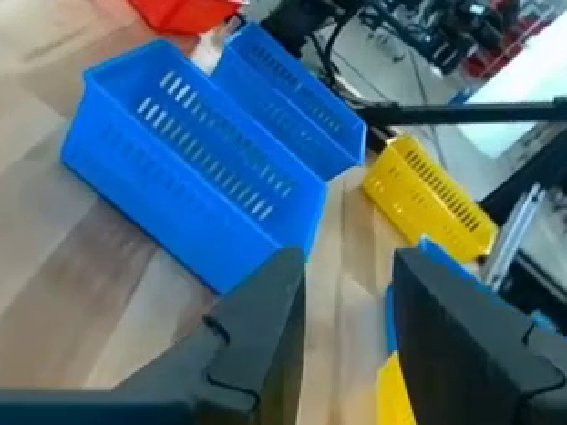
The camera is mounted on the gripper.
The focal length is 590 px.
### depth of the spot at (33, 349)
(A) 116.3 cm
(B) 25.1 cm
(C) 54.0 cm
B

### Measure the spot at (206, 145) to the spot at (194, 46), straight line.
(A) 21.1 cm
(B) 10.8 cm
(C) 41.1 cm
A

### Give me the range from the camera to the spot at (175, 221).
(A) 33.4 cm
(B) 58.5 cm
A

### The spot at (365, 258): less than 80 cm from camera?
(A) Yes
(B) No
A

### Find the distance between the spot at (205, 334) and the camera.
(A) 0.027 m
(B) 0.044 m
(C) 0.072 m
C

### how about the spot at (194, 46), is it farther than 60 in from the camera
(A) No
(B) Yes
A

